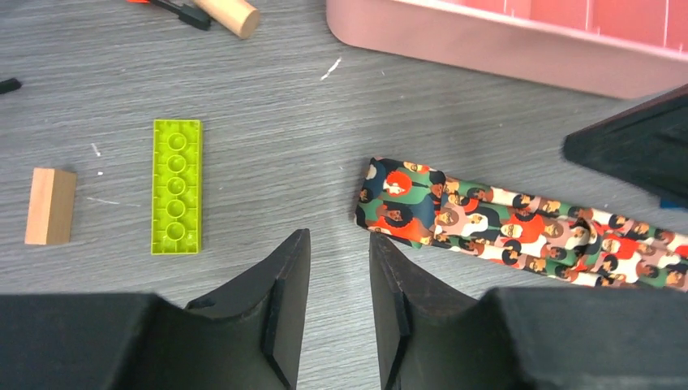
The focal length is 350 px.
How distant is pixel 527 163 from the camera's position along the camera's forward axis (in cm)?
29.6

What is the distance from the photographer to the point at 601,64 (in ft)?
0.81

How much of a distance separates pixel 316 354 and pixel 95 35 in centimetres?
29.3

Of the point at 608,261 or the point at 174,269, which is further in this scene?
the point at 608,261

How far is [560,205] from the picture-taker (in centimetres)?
28.4

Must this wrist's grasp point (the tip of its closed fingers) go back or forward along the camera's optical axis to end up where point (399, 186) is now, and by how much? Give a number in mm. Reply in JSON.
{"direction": "forward", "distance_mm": 82}

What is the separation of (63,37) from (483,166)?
0.34 m

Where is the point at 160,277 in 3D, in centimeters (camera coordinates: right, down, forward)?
(-13.4, 6.0, 25.5)

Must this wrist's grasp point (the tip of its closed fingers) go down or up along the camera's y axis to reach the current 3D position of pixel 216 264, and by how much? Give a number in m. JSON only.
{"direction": "down", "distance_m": 0.033}

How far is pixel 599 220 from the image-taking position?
0.936 ft

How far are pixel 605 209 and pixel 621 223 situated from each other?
0.02m

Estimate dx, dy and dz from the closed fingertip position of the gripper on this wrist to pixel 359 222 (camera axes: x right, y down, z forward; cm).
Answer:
(1.4, 0.0, 9.7)

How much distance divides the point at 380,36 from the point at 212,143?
0.485 feet

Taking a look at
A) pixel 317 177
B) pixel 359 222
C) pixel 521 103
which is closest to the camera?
pixel 359 222

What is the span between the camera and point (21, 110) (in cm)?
25.2

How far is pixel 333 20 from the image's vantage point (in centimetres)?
25.7

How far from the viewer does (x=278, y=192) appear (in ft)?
0.88

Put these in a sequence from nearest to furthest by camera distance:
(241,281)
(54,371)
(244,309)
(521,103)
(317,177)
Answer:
(54,371)
(244,309)
(241,281)
(317,177)
(521,103)

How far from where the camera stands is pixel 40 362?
1.19 inches

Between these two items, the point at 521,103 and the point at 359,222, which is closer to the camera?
the point at 359,222

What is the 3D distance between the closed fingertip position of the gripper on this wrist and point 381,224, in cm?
9.0

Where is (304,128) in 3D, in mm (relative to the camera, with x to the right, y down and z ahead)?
(-31, -52, 276)

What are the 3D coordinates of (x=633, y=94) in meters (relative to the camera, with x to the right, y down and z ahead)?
(0.243, -0.085, 0.291)

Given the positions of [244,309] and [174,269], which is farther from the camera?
[174,269]

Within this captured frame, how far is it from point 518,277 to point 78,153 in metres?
0.35

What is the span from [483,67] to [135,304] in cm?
30.5

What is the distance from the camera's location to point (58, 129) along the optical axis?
0.833ft
